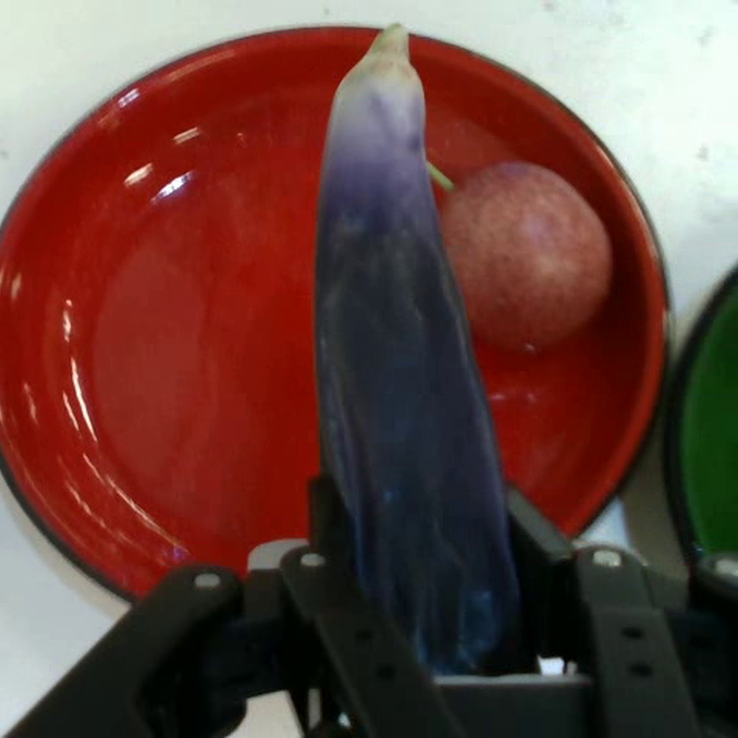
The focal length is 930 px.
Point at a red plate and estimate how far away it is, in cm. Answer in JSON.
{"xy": [125, 354], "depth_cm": 36.5}
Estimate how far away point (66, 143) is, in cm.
36.4
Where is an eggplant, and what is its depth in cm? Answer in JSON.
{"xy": [408, 417], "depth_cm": 15.9}
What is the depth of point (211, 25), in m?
0.429
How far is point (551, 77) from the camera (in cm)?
39.5
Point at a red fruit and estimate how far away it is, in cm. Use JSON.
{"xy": [526, 254], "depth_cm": 30.1}
